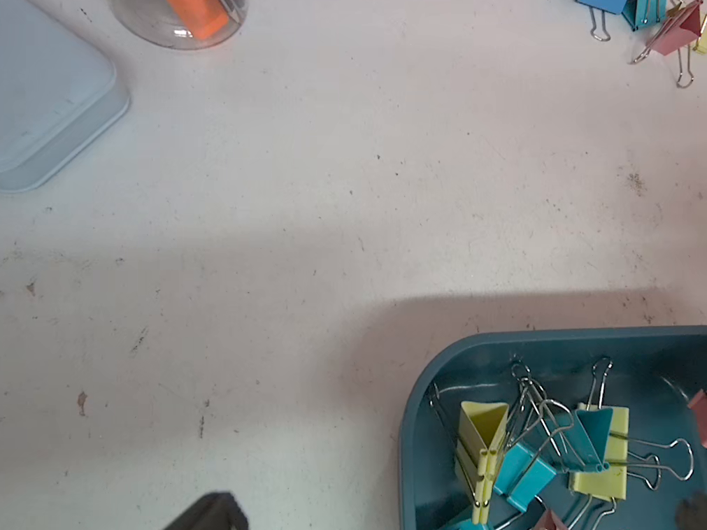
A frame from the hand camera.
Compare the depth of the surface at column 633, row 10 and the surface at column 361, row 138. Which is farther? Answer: The surface at column 633, row 10
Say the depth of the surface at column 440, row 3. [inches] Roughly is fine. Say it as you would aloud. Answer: Sixteen inches
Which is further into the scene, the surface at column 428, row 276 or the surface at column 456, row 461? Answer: The surface at column 428, row 276
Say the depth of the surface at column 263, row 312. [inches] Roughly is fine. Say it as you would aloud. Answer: Twelve inches
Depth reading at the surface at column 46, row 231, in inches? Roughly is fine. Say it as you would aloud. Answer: Twelve inches
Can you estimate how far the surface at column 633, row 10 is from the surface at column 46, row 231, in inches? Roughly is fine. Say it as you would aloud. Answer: Twenty inches
